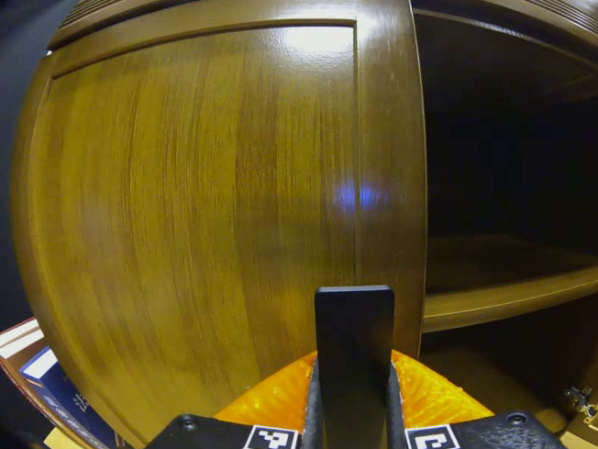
distance camera to point (408, 340)	0.14 metres
point (236, 40) camera range	0.12 metres
dist point (189, 197) to point (440, 19)	0.18 metres
